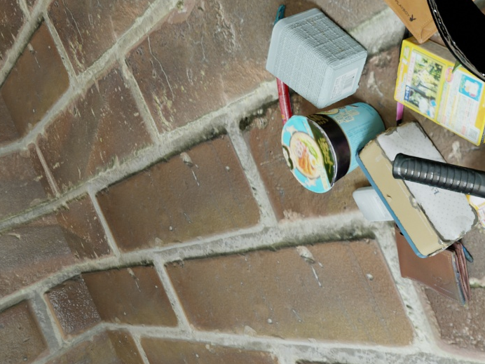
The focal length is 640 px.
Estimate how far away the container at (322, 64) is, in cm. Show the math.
Opposite edges: (274, 24), (357, 88)
Real size ≈ 14.8 cm
Apparent size = sqrt((357 - 274)^2 + (88 - 24)^2) = 105 px
Depth = focal length * real size / apparent size = 640 * 14.8 / 105 = 90.2 cm
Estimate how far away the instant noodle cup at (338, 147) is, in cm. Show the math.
Opposite edges: (281, 130), (384, 130)
Real size ≈ 14.5 cm
Apparent size = 384 - 281 = 103 px
Depth = focal length * real size / apparent size = 640 * 14.5 / 103 = 90.1 cm
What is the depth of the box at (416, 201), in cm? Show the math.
Opposite edges: (381, 133), (452, 243)
Real size ≈ 17.2 cm
Apparent size = sqrt((452 - 381)^2 + (243 - 133)^2) = 131 px
Depth = focal length * real size / apparent size = 640 * 17.2 / 131 = 84.0 cm
